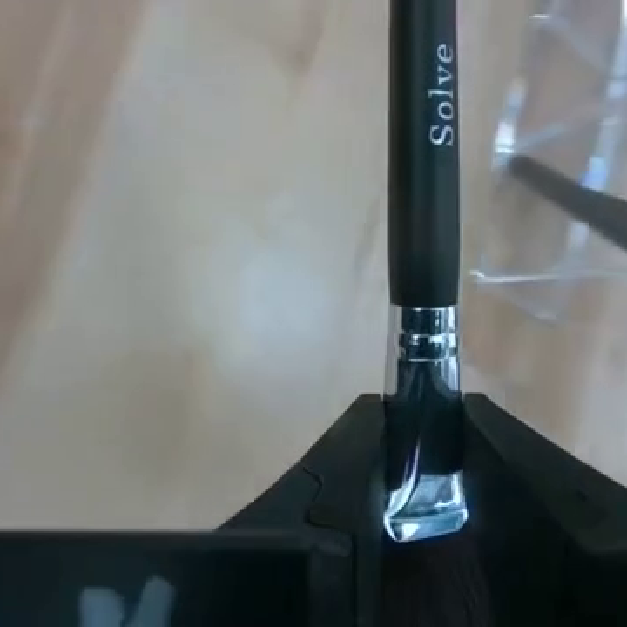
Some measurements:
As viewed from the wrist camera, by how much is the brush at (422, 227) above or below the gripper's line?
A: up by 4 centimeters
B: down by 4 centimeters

A

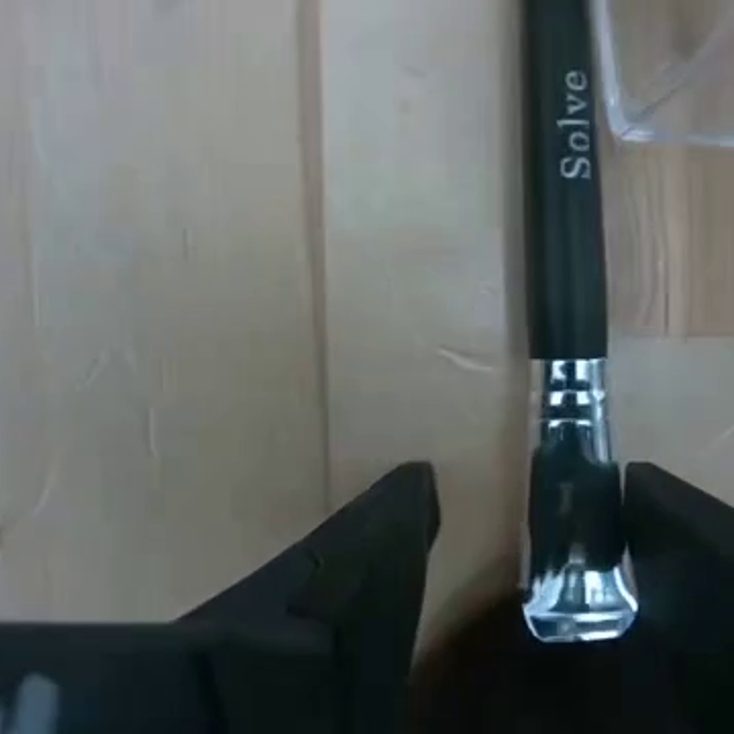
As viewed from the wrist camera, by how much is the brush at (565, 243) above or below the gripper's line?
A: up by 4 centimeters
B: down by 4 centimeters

A

